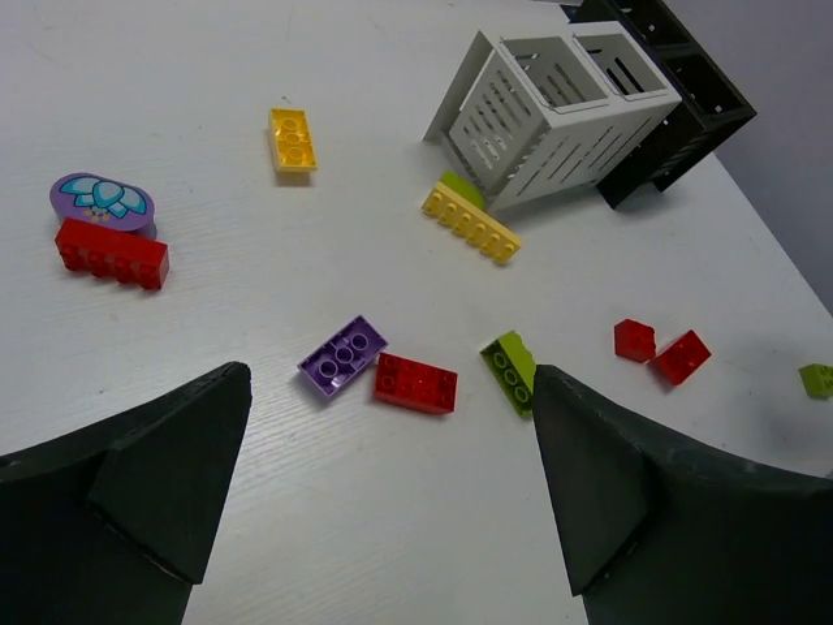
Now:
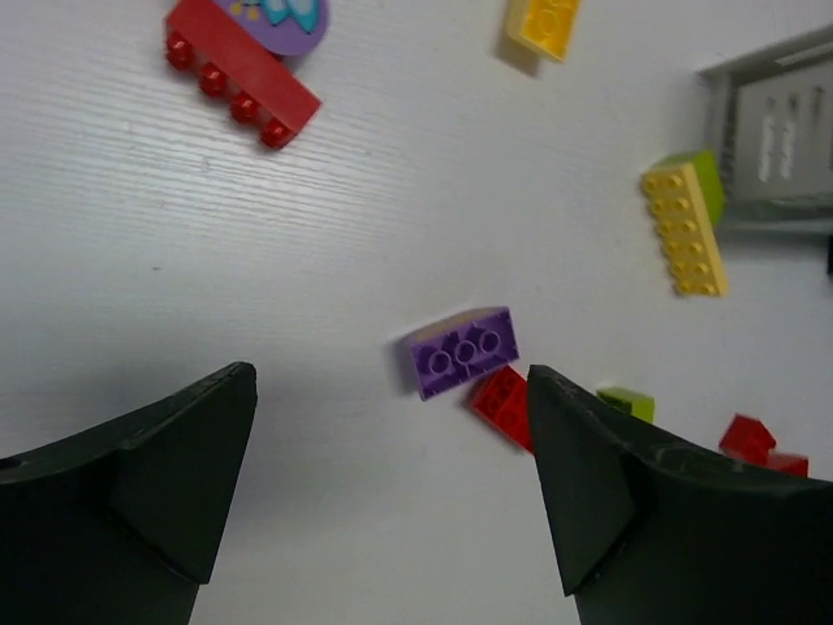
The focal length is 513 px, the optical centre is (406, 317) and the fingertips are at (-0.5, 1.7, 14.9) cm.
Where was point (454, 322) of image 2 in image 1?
[327, 340]
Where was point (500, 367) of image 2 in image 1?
[377, 355]
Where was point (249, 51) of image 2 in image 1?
[111, 235]
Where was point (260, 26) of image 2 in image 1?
[113, 221]
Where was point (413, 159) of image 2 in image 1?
[254, 262]
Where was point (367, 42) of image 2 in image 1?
[192, 212]
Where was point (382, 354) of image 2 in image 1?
[288, 386]
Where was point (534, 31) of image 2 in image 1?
[292, 161]
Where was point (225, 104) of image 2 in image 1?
[113, 278]
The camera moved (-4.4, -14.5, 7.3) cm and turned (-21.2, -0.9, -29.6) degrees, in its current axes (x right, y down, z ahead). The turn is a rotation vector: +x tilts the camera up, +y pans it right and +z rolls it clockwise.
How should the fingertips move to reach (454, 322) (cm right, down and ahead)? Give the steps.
Same point in image 1: (327, 340)
Lens distortion: small
Without the rotation = (327, 340) rotated by (21.2, 0.9, 29.6) degrees = (379, 109)
Shift in y = 109 - 322 = -213 px
Pixels from centre = 109 - 317 = -208 px
Depth = (focal length * move down - pixels from centre * move ahead) / shift = (513 * (-14.5) - (-208) * 7.3) / (-213) = (-7438.5 - (-1518.4)) / (-213) = -5920.1 / (-213) = 27.8 cm
Right of the camera = (x - centre x) * depth / focal length = (454 - 406) * 27.8 / 513 = 2.6 cm
Down from the camera = (y - centre y) * depth / focal length = (322 - 317) * 27.8 / 513 = 0.3 cm
Offset = (right, down, depth) - fingertips = (2.6, 0.3, 27.8) - (-0.5, 1.7, 14.9) = (3.1, -1.4, 12.9) cm
Would closing now pinch that exact spot? no
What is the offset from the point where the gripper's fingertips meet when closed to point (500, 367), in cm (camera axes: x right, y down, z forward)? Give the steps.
Same point in image 1: (377, 355)
Lens distortion: small
Without the rotation = (377, 355) rotated by (21.2, 0.9, 29.6) degrees = (418, 151)
Shift in y = 151 - 367 = -216 px
Pixels from centre = 151 - 317 = -166 px
Depth = (focal length * move down - pixels from centre * move ahead) / shift = (513 * (-14.5) - (-166) * 7.3) / (-216) = (-7438.5 - (-1211.8)) / (-216) = -6226.7 / (-216) = 28.8 cm
Right of the camera = (x - centre x) * depth / focal length = (500 - 406) * 28.8 / 513 = 5.3 cm
Down from the camera = (y - centre y) * depth / focal length = (367 - 317) * 28.8 / 513 = 2.8 cm
Offset = (right, down, depth) - fingertips = (5.3, 2.8, 28.8) - (-0.5, 1.7, 14.9) = (5.8, 1.1, 13.9) cm
Would closing now pinch that exact spot? no
